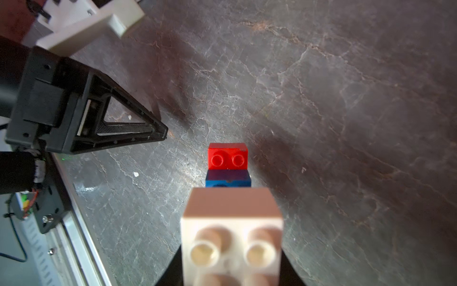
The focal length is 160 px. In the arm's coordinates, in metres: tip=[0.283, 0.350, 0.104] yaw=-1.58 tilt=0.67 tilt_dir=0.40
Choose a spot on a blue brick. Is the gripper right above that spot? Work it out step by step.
Blue brick: pixel (219, 178)
Going straight down, the gripper lands at: (250, 200)
Gap right in the image ≈ -0.009 m
Gap up in the image ≈ 0.028 m
Image right, in the arm's axes = (cos(yaw), sin(yaw)) = (cos(-1.58), sin(-1.58)) = (-0.009, -1.000)
Image up, in the arm's axes = (-sin(yaw), cos(yaw)) = (1.000, -0.009)
Move = gap right * image right + gap up * image up = -0.009 * (-0.009, -1.000) + 0.028 * (1.000, -0.009) = (0.028, 0.009) m
New position = tip + move = (0.283, 0.350) + (0.028, 0.009) = (0.311, 0.359) m
Distance to move = sqrt(0.028^2 + 0.009^2) = 0.029 m
Lined up (within 0.02 m)? 0.029 >= 0.02, so no
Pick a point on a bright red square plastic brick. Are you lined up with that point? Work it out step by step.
Bright red square plastic brick: pixel (227, 155)
Going straight down, the gripper lands at: (250, 200)
Gap right in the image ≈ -0.007 m
Gap up in the image ≈ 0.044 m
Image right, in the arm's axes = (cos(yaw), sin(yaw)) = (cos(-1.58), sin(-1.58)) = (-0.009, -1.000)
Image up, in the arm's axes = (-sin(yaw), cos(yaw)) = (1.000, -0.009)
Move = gap right * image right + gap up * image up = -0.007 * (-0.009, -1.000) + 0.044 * (1.000, -0.009) = (0.044, 0.007) m
New position = tip + move = (0.283, 0.350) + (0.044, 0.007) = (0.327, 0.357) m
Distance to move = sqrt(0.044^2 + 0.007^2) = 0.045 m
Lined up (within 0.02 m)? 0.045 >= 0.02, so no
